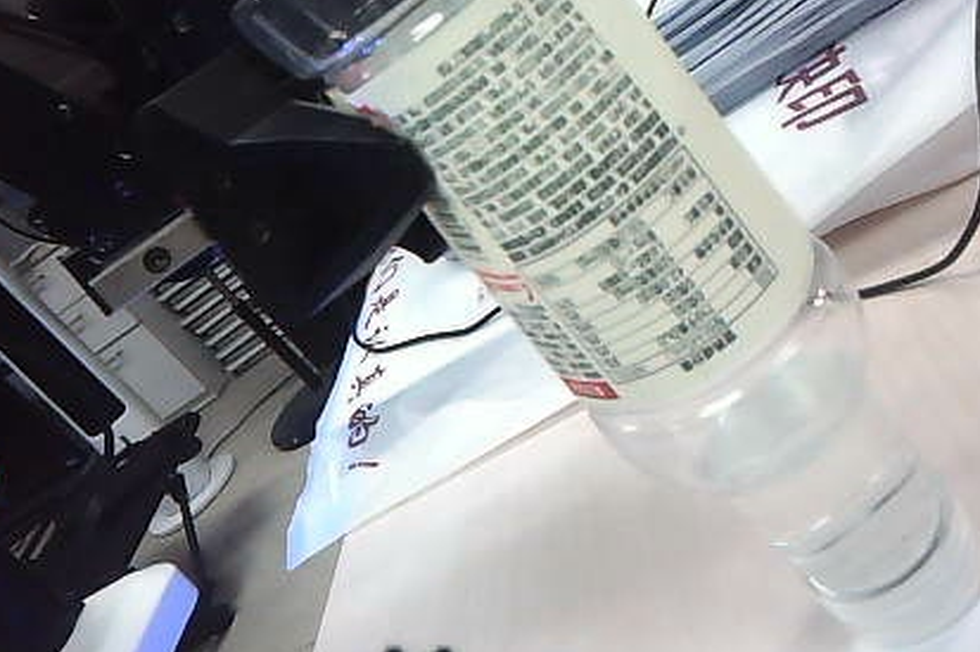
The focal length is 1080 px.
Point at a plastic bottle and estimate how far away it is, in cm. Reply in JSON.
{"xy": [452, 8], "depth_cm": 17.5}
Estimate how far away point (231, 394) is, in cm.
346.0
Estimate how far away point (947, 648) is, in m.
0.239
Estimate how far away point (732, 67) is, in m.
0.487
